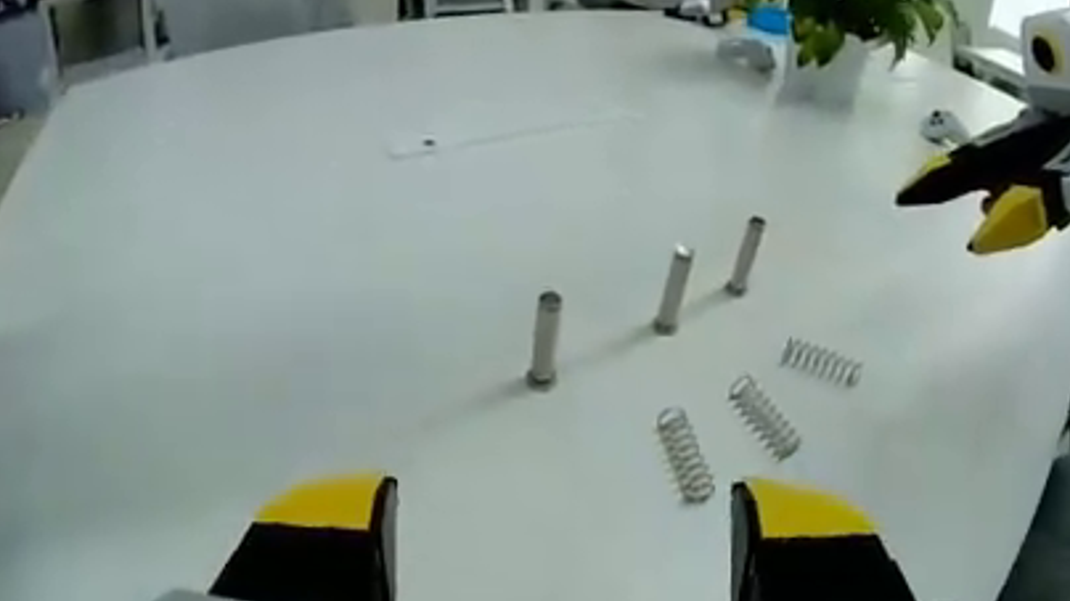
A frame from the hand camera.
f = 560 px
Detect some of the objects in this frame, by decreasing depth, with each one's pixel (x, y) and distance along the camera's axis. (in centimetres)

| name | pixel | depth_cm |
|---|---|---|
| metal spring | [814, 358] | 33.2 |
| metal cylindrical pin | [681, 260] | 31.8 |
| metal cylindrical pin | [541, 374] | 29.1 |
| metal spring | [758, 411] | 28.9 |
| metal spring | [695, 483] | 24.9 |

